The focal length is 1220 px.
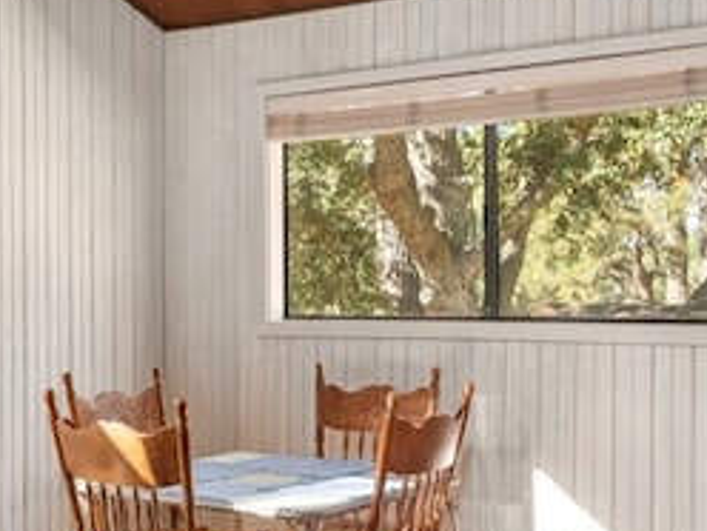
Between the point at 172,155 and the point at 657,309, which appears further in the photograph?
the point at 172,155

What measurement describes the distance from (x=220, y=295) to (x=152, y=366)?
45 cm

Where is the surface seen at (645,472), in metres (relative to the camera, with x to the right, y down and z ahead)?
(0.97, 0.70, 4.29)

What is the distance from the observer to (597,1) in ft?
14.4

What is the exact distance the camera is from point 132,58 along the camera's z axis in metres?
5.21

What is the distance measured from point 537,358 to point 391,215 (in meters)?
0.87

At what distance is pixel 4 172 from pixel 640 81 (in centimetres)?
232

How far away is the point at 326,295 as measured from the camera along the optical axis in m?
5.08

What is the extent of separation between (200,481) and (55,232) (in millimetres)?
1492

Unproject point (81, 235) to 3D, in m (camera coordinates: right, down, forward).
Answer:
(-1.12, -0.12, 4.93)

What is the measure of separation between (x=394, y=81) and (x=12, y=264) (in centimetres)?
163

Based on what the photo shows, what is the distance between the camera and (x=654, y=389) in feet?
14.1

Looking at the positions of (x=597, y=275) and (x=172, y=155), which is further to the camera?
(x=172, y=155)

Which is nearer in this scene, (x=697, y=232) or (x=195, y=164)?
(x=697, y=232)

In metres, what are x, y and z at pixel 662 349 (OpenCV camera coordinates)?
(1.02, 0.28, 4.28)

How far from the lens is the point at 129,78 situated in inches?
204

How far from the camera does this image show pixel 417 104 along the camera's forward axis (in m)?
4.77

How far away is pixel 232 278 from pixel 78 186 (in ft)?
2.51

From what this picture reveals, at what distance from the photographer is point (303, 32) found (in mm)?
5010

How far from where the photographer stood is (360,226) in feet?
16.5

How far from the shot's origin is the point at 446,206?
15.8ft
